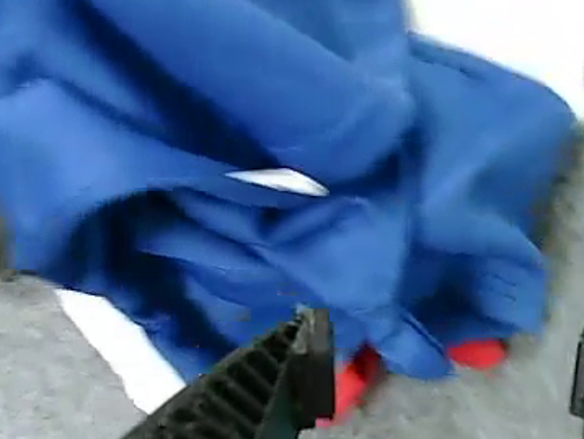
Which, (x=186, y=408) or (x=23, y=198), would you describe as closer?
(x=186, y=408)

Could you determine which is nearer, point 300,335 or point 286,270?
point 300,335

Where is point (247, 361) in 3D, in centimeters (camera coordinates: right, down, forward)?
(-0.7, 2.3, 11.9)

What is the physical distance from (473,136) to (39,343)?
214mm

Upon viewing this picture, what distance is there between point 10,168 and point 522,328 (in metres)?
0.20

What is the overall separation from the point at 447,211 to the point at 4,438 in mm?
224

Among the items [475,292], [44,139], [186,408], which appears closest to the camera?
[186,408]

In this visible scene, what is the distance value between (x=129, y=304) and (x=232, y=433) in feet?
0.54

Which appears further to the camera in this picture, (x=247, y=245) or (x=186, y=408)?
(x=247, y=245)

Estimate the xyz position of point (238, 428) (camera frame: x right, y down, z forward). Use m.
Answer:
(-0.007, 0.029, 0.104)

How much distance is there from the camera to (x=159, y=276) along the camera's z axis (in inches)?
10.60

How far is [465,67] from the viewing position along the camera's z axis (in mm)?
266

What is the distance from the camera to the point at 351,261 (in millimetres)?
241

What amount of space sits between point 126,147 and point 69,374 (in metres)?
0.16

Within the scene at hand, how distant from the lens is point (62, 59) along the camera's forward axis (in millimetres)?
214

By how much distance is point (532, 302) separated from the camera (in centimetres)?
28.4

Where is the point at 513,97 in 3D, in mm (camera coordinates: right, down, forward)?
(80, -45, 264)

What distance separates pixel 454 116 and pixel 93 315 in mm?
178

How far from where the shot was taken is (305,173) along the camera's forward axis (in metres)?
0.24

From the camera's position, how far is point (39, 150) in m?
0.21

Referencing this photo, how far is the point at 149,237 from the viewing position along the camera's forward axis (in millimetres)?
254

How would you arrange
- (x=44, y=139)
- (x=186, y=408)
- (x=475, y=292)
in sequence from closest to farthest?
1. (x=186, y=408)
2. (x=44, y=139)
3. (x=475, y=292)

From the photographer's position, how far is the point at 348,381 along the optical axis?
0.956 feet
